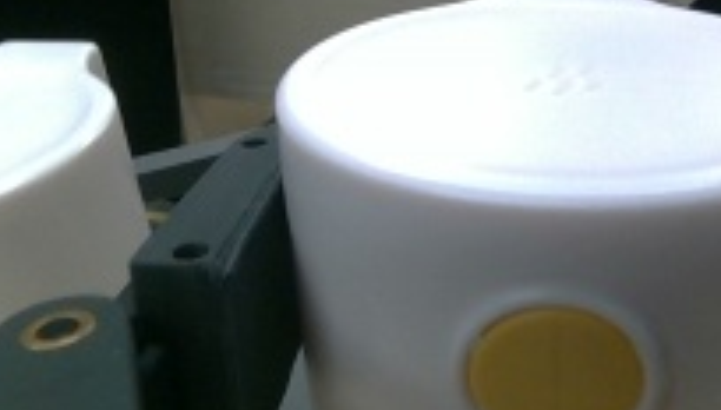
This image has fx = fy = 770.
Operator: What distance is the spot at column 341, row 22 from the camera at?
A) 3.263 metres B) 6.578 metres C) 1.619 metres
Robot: C
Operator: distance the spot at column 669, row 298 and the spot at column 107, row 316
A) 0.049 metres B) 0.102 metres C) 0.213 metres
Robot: A
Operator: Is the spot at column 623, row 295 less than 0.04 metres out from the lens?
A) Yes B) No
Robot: B
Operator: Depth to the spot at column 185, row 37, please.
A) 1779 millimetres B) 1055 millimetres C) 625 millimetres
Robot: A
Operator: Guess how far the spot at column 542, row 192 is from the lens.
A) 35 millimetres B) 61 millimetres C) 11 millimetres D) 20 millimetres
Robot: B
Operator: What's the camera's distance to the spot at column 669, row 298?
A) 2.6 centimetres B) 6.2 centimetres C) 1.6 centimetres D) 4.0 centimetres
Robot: B
